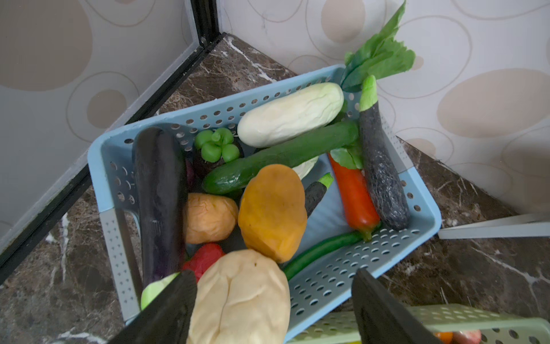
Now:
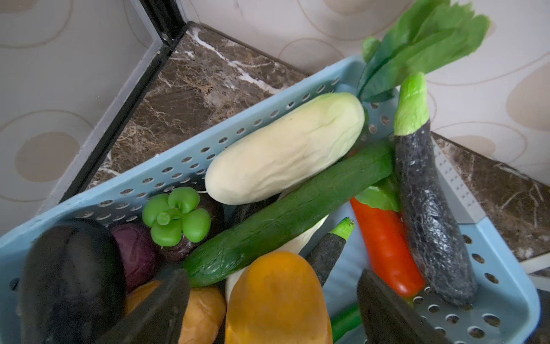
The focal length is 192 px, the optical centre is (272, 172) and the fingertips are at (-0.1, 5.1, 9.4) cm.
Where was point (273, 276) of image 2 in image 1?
[275, 169]
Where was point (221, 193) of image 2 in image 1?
[250, 133]
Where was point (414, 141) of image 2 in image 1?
[369, 114]
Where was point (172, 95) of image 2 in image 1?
[208, 78]
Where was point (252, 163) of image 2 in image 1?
[272, 115]
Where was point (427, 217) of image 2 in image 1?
[376, 161]
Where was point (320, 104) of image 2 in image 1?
[317, 86]
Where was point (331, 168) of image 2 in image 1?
[320, 128]
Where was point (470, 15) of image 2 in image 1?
[404, 48]
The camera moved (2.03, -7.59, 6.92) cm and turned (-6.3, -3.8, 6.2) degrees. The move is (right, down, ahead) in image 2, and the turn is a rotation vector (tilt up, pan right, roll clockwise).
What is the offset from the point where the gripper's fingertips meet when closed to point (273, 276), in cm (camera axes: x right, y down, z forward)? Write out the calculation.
Same point in image 1: (275, 169)
Lens distortion: small
With the camera's turn undone = (275, 169) rotated by (6.3, 3.8, -6.2) degrees = (286, 147)
Shift in y = 147 - 276 = -129 px
Pixels from centre = 147 - 172 = -25 px
Depth = (focal length * move down - pixels from centre * move ahead) / shift = (192 * (-7.59) - (-25) * 6.92) / (-129) = (-1457.28 - (-173)) / (-129) = -1284.28 / (-129) = 10.0 cm
Right of the camera ≈ 0.1 cm
Down from the camera ≈ 5.0 cm
From the fingertips = (right, down, depth) - fingertips = (0.1, 5.0, 10.0) - (-0.1, 5.1, 9.4) = (0.2, -0.1, 0.6) cm
Between the fingers? maybe
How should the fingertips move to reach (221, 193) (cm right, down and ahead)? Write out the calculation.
Same point in image 1: (250, 133)
Lens distortion: small
With the camera's turn undone = (250, 133) rotated by (6.3, 3.8, -6.2) degrees = (257, 113)
Shift in y = 113 - 193 = -80 px
Pixels from centre = 113 - 172 = -59 px
Depth = (focal length * move down - pixels from centre * move ahead) / shift = (192 * (-7.59) - (-59) * 6.92) / (-80) = (-1457.28 - (-408.28)) / (-80) = -1049 / (-80) = 13.1 cm
Right of the camera = (x - centre x) * depth / focal length = (221 - 272) * 13.1 / 192 = -3.5 cm
Down from the camera = (y - centre y) * depth / focal length = (193 - 172) * 13.1 / 192 = 1.4 cm
From the fingertips = (right, down, depth) - fingertips = (-3.5, 1.4, 13.1) - (-0.1, 5.1, 9.4) = (-3.4, -3.7, 3.7) cm
Between the fingers? no
